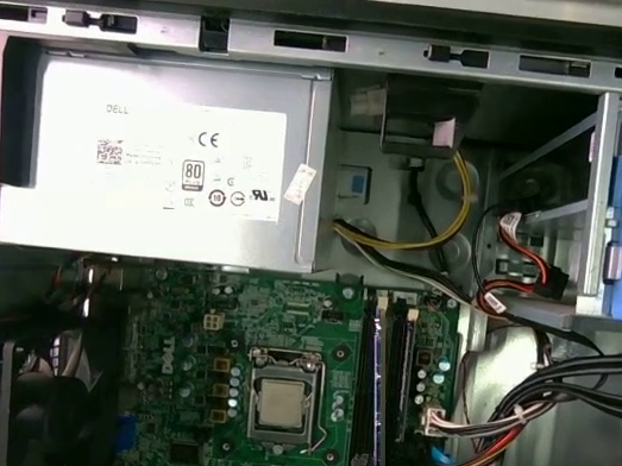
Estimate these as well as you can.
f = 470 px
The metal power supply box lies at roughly 0.19 m from the camera.
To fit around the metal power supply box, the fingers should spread 0.08 m.
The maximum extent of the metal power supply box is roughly 0.12 m.
